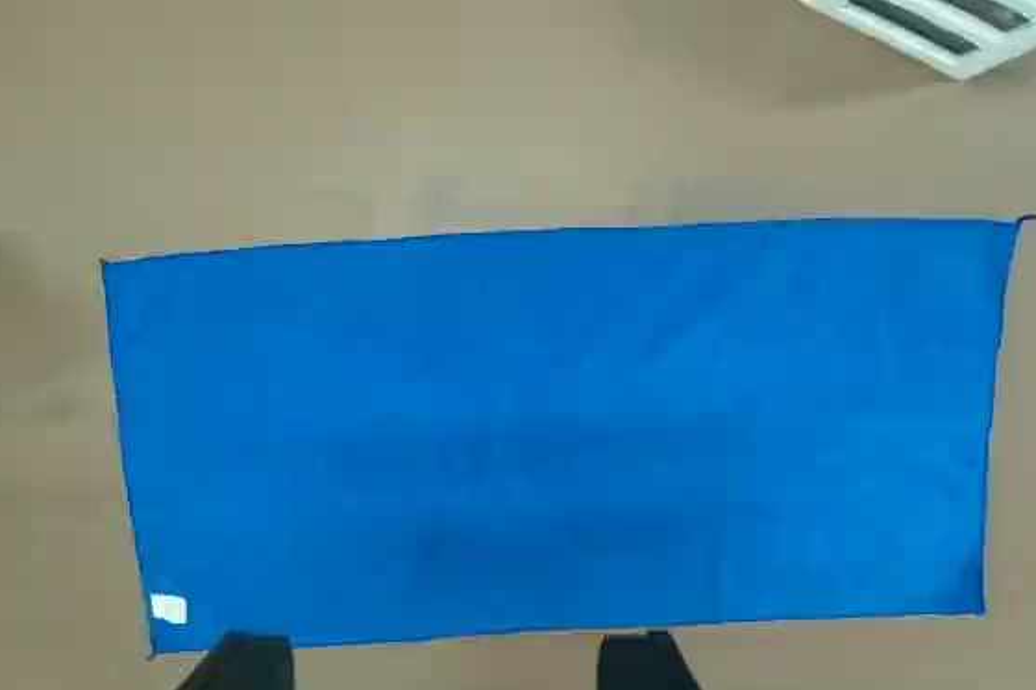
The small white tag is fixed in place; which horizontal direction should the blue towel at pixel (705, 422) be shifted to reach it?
Left

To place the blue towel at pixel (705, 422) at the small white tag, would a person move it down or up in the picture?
Down

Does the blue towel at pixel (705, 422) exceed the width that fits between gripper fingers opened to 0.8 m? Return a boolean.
False

